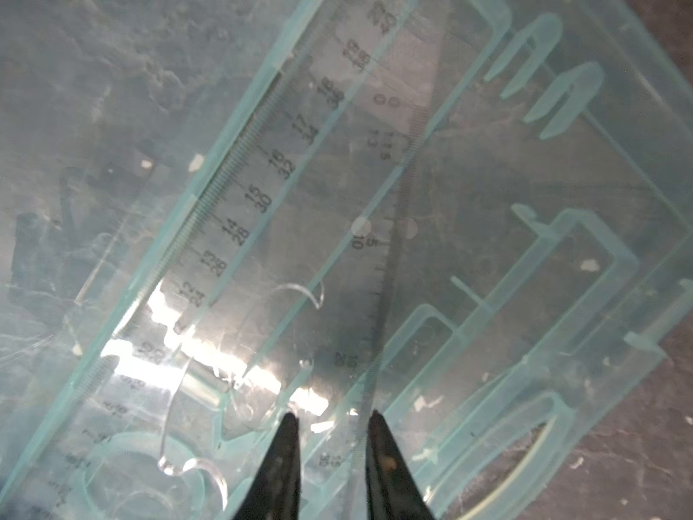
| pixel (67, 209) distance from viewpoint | 9.1 centimeters |
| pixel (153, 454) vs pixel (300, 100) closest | pixel (300, 100) |
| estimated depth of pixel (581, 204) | 10.0 centimeters |
